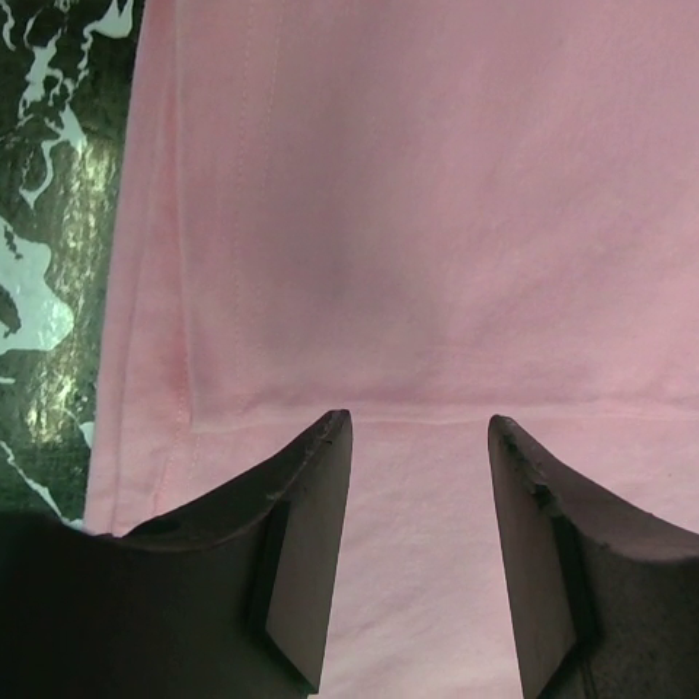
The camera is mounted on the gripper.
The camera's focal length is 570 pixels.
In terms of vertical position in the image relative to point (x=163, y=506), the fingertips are further up.
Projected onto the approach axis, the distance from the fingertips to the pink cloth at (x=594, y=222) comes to 7.2 centimetres.
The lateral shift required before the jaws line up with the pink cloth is 5.6 centimetres to the right.
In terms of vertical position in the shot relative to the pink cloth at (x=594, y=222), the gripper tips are further down.
